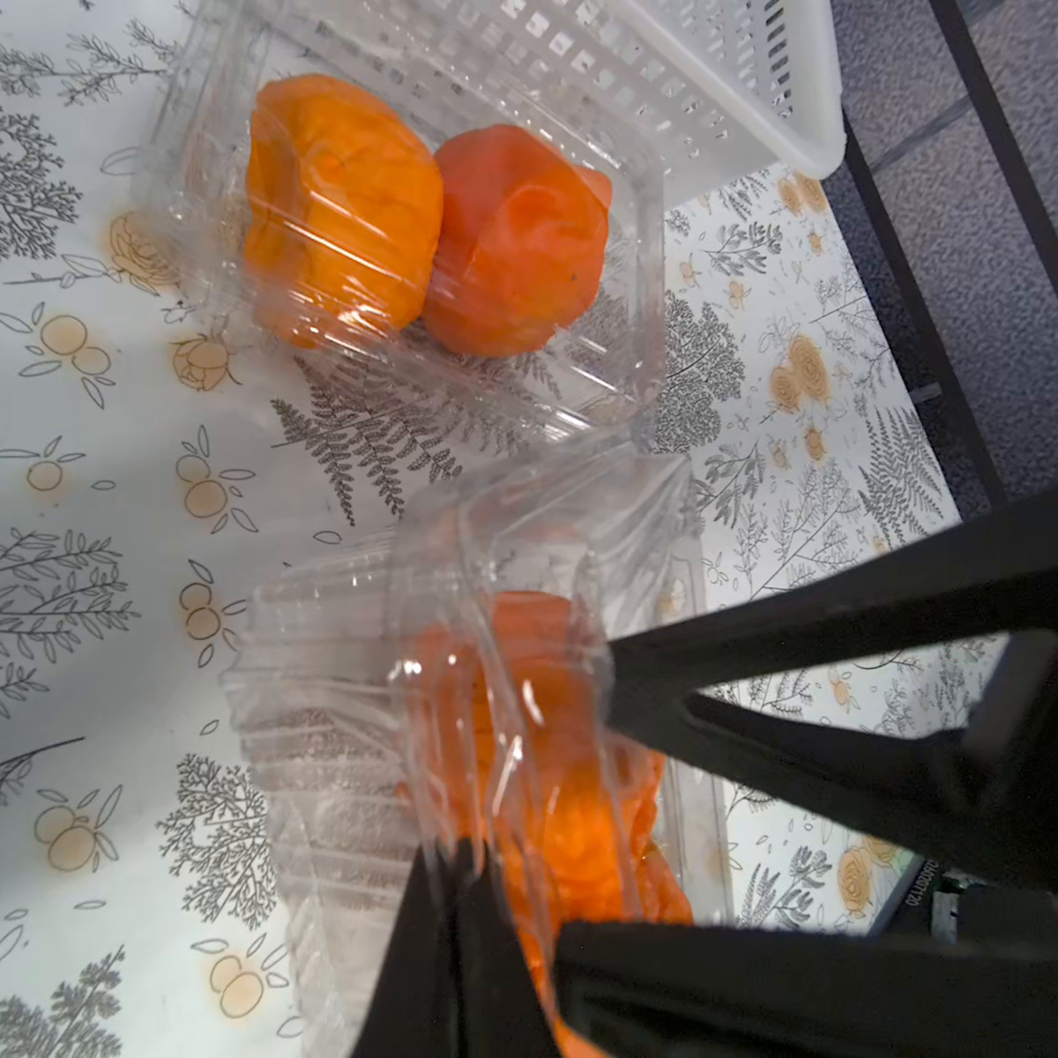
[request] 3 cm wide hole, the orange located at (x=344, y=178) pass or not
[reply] nope
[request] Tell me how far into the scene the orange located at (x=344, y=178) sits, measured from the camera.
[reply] Roughly 169 mm from the viewpoint.
